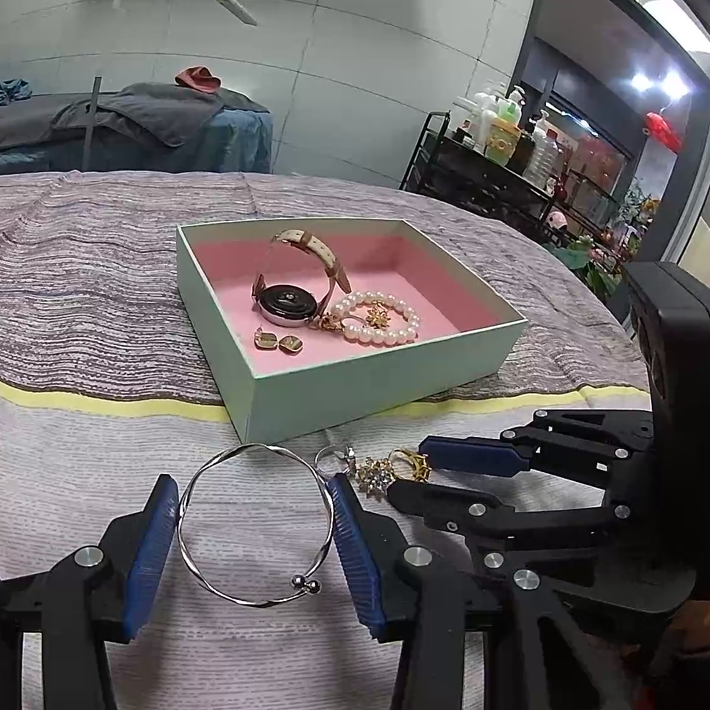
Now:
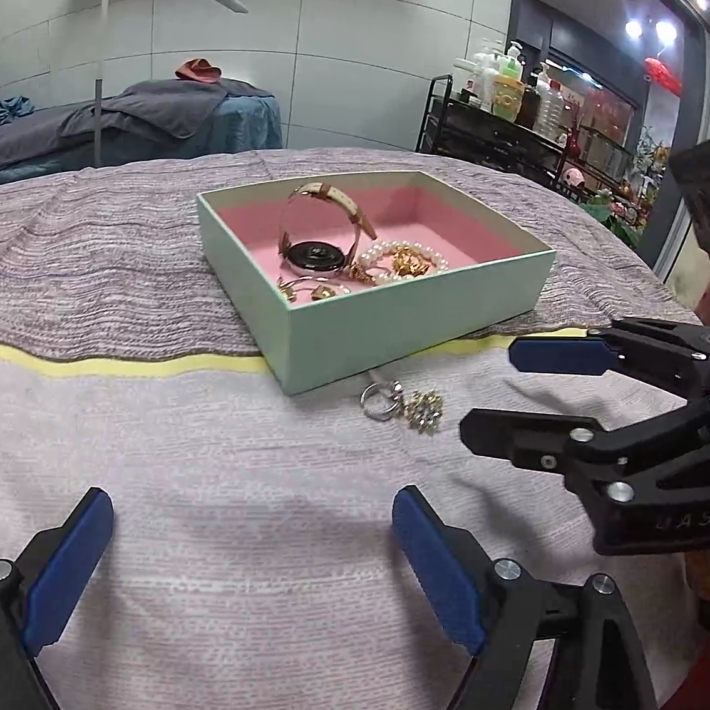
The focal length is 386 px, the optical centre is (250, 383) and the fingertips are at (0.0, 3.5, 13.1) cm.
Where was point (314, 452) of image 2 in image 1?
[266, 510]
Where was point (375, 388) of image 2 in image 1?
[330, 450]
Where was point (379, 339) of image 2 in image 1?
[339, 402]
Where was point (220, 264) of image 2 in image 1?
[191, 303]
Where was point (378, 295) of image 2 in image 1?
[342, 366]
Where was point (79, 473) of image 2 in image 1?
[43, 513]
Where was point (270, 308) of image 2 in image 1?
[235, 364]
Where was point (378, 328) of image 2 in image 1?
[339, 394]
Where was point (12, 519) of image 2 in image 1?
out of view
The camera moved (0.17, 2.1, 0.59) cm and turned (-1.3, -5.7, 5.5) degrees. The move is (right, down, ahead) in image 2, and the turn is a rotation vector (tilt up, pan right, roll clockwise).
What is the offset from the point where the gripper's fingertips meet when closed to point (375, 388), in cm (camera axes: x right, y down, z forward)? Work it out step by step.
Match in image 1: (330, 450)
Lens distortion: small
With the camera's turn undone = (330, 450) rotated by (1.3, 5.7, -5.5) degrees = (376, 433)
Shift in y = 433 − 388 = 45 px
Pixels from centre = 433 − 383 = 50 px
Depth = (focal length × move down − pixels from centre × move ahead) ÷ shift = (386 × 2.1 − 50 × 0.59) ÷ 45 = (810.6 − 29.5) ÷ 45 = 781.1 ÷ 45 = 17.4 cm
Right of the camera ≈ 5.9 cm
Down from the camera ≈ 0.3 cm
Offset = (right, down, depth) − fingertips = (5.9, 0.3, 17.4) − (0.0, 3.5, 13.1) = (5.9, -3.2, 4.3) cm
Is that point where the fingertips would close? no
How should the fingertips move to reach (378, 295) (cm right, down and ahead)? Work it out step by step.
Match in image 1: (342, 366)
Lens distortion: too large to triangulate
Estimated depth ≈ 15.1 cm
Right of the camera ≈ 5.3 cm
Down from the camera ≈ -3.7 cm
Offset = (right, down, depth) − fingertips = (5.3, -3.7, 15.1) − (0.0, 3.5, 13.1) = (5.3, -7.2, 2.0) cm
Is that point where the fingertips would close? no
